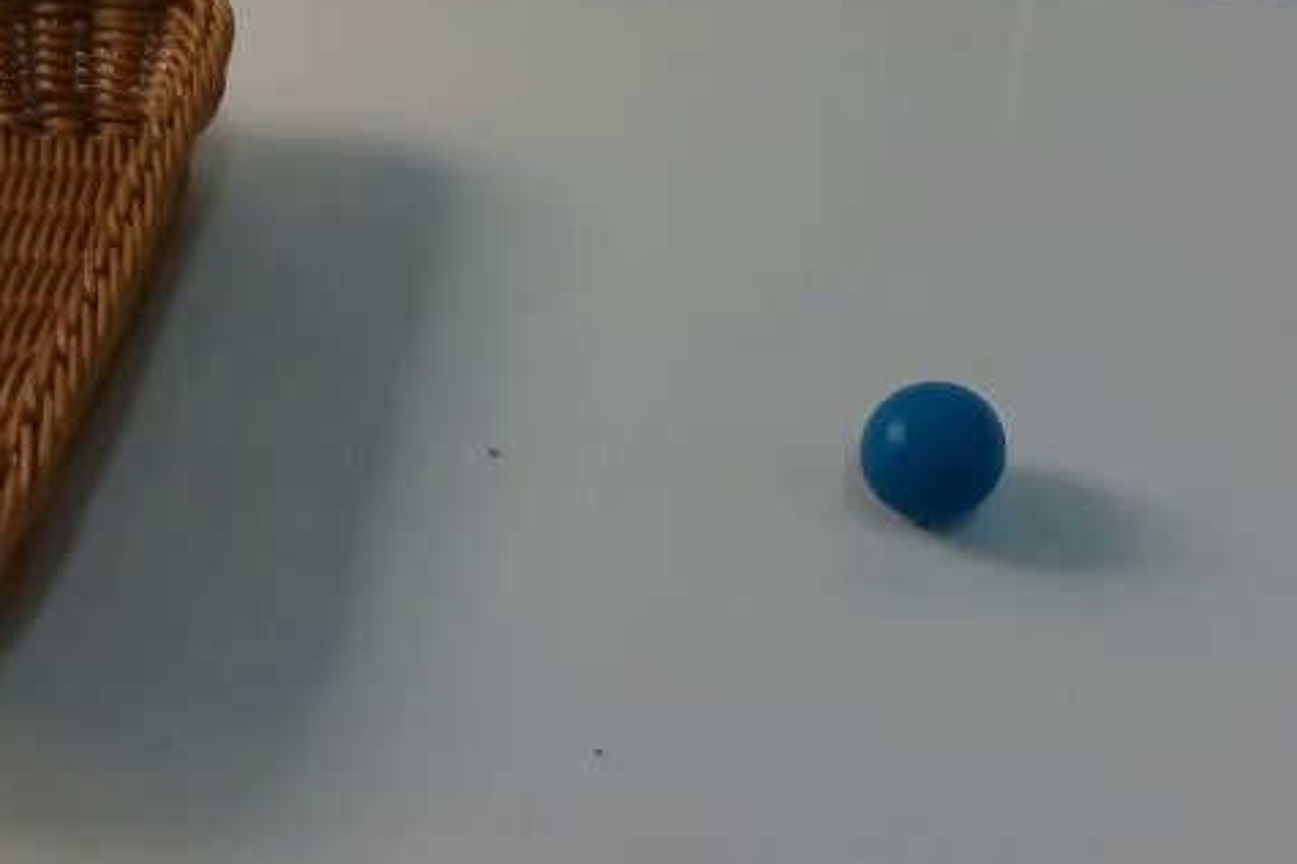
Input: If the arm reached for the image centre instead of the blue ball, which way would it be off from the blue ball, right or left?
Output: Left.
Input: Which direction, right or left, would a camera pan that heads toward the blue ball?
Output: Right.
